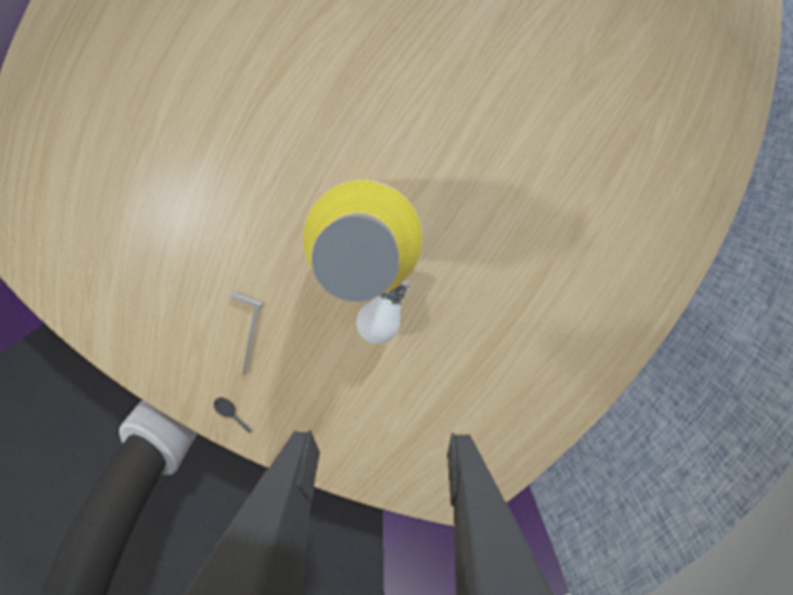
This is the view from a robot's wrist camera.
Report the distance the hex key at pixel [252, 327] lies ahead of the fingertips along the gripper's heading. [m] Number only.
0.120
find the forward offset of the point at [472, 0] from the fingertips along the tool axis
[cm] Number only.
19.2
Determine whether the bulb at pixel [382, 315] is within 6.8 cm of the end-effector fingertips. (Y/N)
N
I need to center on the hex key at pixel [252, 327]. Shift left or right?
left
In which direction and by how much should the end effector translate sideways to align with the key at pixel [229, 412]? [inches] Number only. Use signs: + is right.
-6.4
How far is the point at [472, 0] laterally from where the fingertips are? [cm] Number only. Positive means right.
5.6
